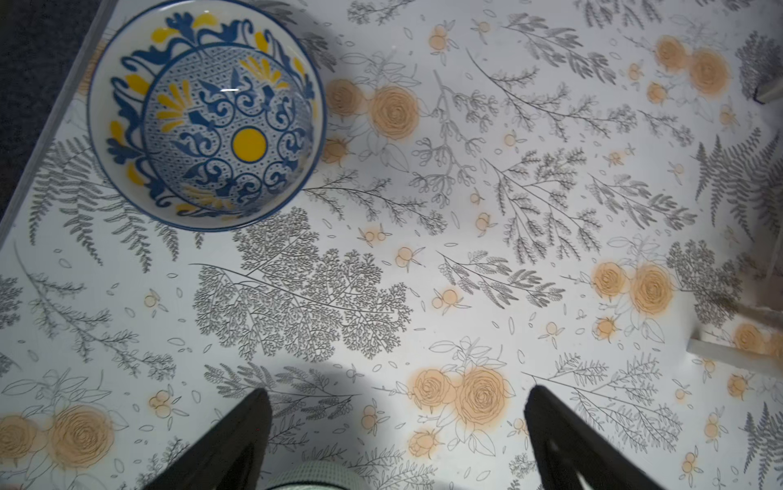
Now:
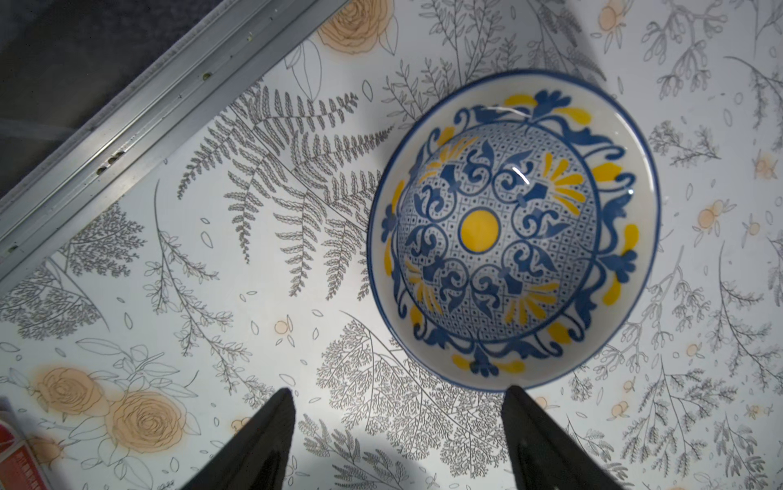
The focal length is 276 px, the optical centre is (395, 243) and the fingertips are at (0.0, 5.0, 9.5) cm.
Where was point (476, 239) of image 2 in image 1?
[251, 151]
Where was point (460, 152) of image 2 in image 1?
[190, 98]
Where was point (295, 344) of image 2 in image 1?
[167, 309]
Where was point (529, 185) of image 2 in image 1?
[261, 93]
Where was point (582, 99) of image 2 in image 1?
[193, 8]
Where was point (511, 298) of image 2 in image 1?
[293, 173]
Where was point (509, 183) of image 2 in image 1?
[249, 100]
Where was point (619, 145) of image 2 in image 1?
[240, 18]
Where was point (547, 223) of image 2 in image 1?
[289, 109]
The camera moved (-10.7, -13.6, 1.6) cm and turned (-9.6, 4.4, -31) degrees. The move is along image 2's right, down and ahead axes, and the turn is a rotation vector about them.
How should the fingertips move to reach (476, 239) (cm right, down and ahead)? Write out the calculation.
Same point in image 1: (251, 151)
Lens distortion: small
With the camera's turn undone = (251, 151) rotated by (9.6, -4.4, 31) degrees = (300, 15)
Parallax in y = 15 - 239 = -224 px
Pixels from centre = 15 - 243 = -228 px
Depth = (focal length * move down - pixels from centre * move ahead) / parallax = (276 * (-13.6) - (-228) * 1.6) / (-224) = (-3753.6 - (-364.8)) / (-224) = -3388.8 / (-224) = 15.1 cm
Right of the camera = (x - centre x) * depth / focal length = (476 - 395) * 15.1 / 276 = 4.4 cm
Down from the camera = (y - centre y) * depth / focal length = (239 - 243) * 15.1 / 276 = -0.2 cm
Offset = (right, down, depth) - fingertips = (4.4, -0.2, 15.1) - (0.0, 5.0, 9.5) = (4.4, -5.2, 5.6) cm
Between the fingers? no
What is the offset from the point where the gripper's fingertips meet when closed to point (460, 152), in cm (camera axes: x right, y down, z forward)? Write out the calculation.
Same point in image 1: (190, 98)
Lens distortion: small
With the camera's turn undone = (190, 98) rotated by (9.6, -4.4, 31) degrees = (264, -91)
Parallax in y = -91 - 152 = -243 px
Pixels from centre = -91 - 243 = -334 px
Depth = (focal length * move down - pixels from centre * move ahead) / parallax = (276 * (-13.6) - (-334) * 1.6) / (-243) = (-3753.6 - (-534.4)) / (-243) = -3219.2 / (-243) = 13.2 cm
Right of the camera: about 3.1 cm
Down from the camera: about -4.1 cm
Offset = (right, down, depth) - fingertips = (3.1, -4.1, 13.2) - (0.0, 5.0, 9.5) = (3.1, -9.1, 3.7) cm
Between the fingers? no
